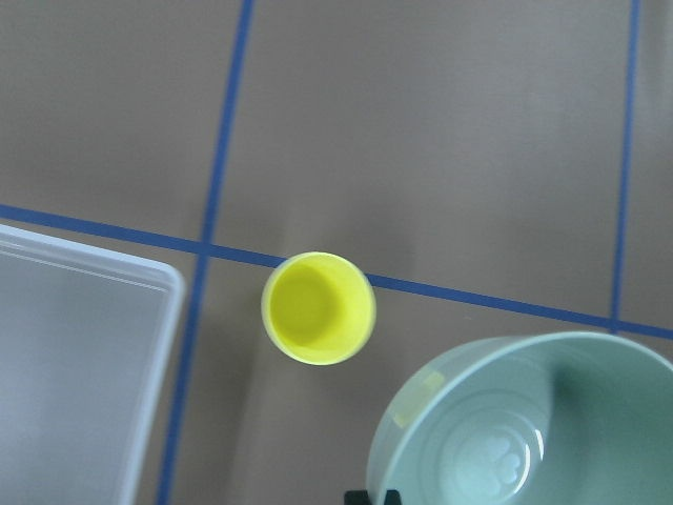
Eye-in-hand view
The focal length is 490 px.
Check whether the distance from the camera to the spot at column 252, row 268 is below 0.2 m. no
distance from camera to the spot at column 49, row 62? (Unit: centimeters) approx. 37.4 cm
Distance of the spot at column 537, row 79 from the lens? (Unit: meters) approx. 0.480 m
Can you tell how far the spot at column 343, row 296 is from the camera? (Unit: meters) approx. 0.382 m
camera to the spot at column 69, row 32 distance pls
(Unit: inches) approx. 14.9 in
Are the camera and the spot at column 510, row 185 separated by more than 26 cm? yes
